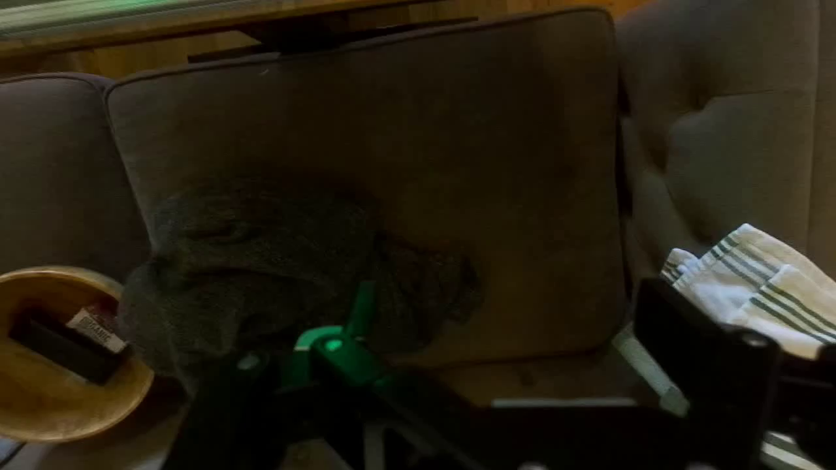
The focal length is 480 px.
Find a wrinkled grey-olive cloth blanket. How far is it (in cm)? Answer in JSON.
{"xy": [265, 255], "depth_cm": 62.1}
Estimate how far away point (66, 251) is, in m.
0.788
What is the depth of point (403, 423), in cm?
8.5
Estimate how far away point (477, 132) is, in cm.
74.1
